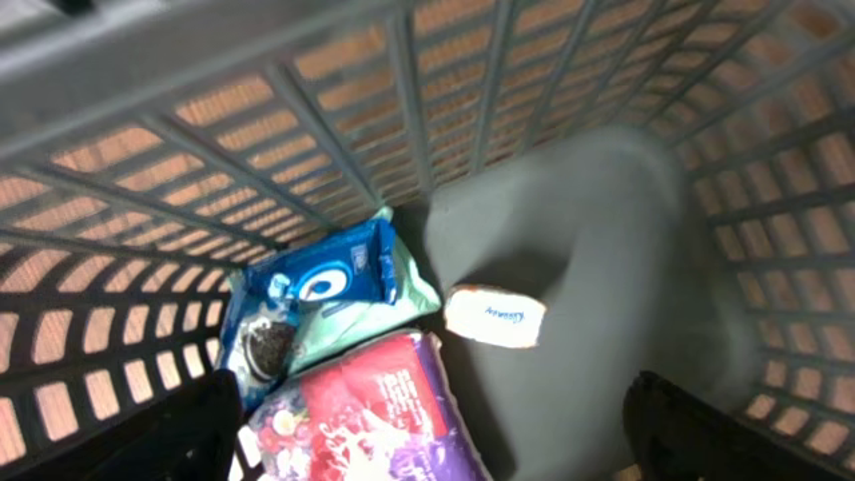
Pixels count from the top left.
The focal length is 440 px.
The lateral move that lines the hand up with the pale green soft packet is 0.063 meters left.
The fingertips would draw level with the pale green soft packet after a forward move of 0.170 meters.
